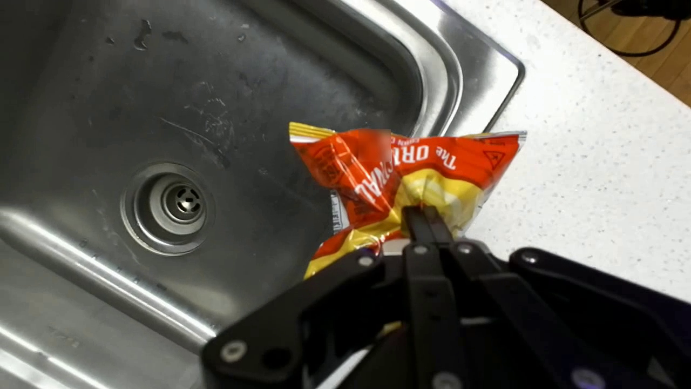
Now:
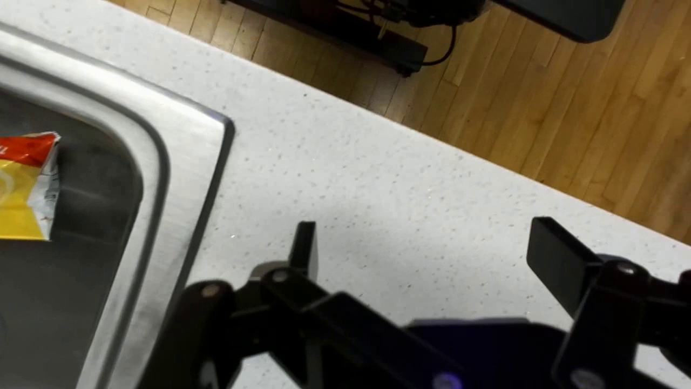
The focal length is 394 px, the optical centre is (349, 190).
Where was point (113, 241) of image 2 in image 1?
hidden
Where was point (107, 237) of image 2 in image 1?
hidden
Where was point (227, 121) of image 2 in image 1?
[520, 65]
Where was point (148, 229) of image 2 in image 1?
hidden
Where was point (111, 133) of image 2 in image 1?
[410, 58]
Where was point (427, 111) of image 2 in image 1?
hidden
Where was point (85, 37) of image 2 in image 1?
out of view
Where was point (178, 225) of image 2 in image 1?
hidden
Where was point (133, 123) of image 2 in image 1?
[434, 53]
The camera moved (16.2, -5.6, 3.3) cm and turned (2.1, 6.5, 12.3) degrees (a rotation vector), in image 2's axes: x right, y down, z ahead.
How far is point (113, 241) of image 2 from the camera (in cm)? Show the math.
In image 1: hidden, so can't triangulate
Depth by eye ≈ 29.8 cm
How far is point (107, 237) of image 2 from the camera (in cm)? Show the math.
In image 1: hidden, so can't triangulate
Depth by eye ≈ 29.8 cm
